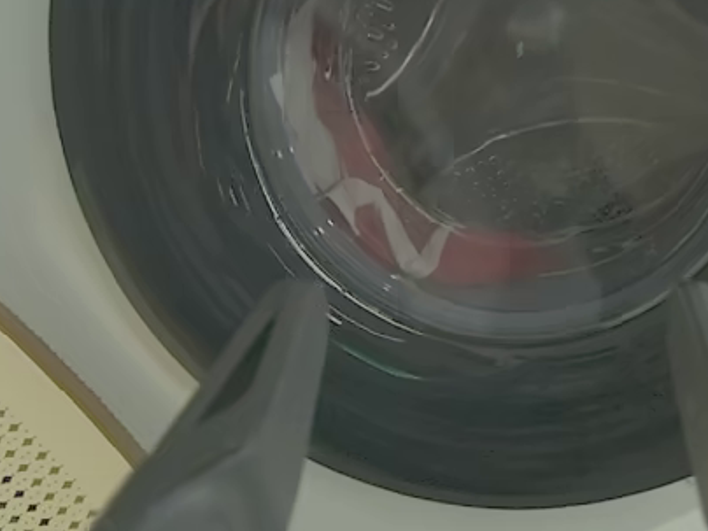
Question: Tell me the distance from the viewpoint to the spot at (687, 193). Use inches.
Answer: Approx. 18.4 in.

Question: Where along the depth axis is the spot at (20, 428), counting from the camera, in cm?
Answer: Approx. 57.2 cm.

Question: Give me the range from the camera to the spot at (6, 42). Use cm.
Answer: Approx. 51.6 cm.

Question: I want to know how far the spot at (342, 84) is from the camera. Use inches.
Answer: Approx. 20.3 in.

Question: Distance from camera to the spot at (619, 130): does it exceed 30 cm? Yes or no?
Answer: Yes.

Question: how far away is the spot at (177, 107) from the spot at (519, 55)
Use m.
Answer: Approx. 0.193 m.

